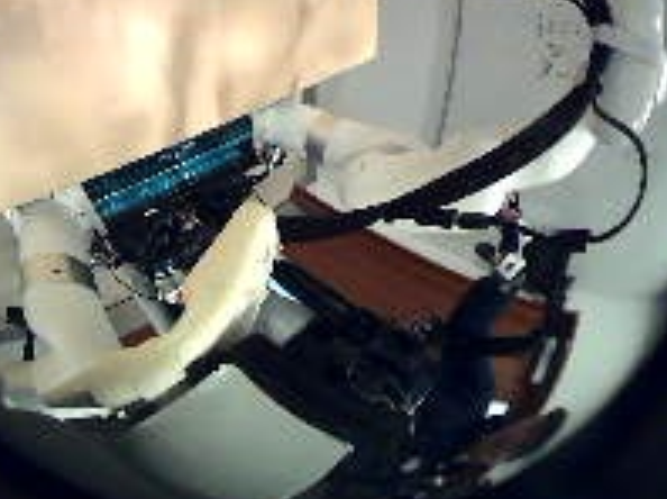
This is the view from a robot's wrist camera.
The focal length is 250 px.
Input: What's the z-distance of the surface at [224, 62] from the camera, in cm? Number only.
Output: 27.0
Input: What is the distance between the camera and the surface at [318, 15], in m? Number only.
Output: 0.339
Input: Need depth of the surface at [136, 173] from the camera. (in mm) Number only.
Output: 343
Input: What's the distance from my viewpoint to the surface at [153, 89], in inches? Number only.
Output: 8.9
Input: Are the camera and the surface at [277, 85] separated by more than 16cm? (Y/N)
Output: Y
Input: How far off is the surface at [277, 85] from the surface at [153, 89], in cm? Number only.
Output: 22.9
